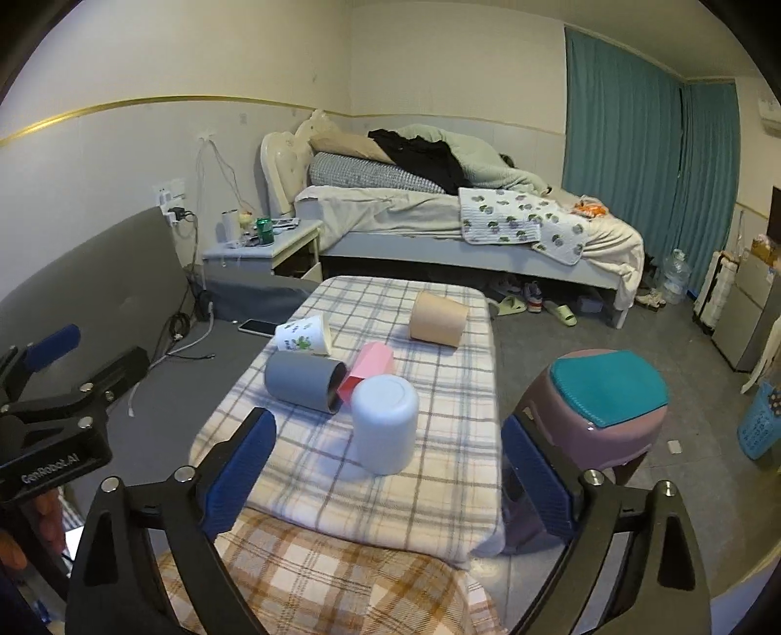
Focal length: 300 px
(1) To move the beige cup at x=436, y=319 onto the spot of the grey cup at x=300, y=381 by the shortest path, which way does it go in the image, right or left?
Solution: left
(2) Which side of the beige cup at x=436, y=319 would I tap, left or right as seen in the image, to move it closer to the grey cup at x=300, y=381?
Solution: right
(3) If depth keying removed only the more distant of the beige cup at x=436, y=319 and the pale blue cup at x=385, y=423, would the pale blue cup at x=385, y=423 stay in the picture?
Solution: yes
